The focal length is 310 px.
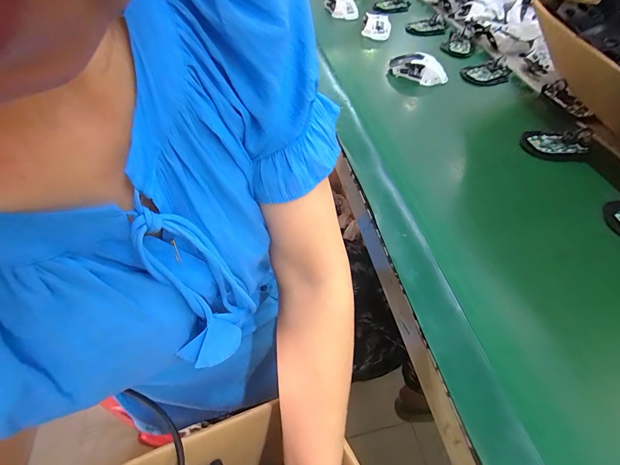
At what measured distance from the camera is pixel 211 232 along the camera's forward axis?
0.221 m

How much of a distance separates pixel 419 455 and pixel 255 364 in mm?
739

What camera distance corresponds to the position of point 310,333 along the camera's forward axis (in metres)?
0.273

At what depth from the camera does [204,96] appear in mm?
180

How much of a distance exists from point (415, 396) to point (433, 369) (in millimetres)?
591

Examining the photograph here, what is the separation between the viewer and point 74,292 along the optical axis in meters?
0.159

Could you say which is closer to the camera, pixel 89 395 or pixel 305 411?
pixel 89 395

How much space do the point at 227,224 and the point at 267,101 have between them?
9.0cm

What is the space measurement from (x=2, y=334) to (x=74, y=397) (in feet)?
0.235

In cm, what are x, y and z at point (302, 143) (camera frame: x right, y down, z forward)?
(-0.6, -6.7, 23.6)

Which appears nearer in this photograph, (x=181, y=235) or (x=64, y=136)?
(x=64, y=136)

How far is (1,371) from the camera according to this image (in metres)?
0.149

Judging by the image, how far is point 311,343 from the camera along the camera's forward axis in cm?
27.1

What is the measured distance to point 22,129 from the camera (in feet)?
0.432

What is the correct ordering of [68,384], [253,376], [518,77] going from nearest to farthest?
[68,384] < [253,376] < [518,77]

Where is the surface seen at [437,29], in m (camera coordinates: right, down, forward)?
(0.318, -0.507, 0.777)

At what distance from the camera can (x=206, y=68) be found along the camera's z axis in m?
0.177

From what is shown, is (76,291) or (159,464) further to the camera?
(159,464)

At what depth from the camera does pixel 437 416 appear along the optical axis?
295 millimetres

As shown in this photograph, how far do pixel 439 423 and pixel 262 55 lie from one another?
0.339 m

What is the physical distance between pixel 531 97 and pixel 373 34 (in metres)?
0.370

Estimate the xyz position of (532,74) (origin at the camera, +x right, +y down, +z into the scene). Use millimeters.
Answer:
(476, -339, 665)

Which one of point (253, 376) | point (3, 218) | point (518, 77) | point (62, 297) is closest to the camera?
point (3, 218)
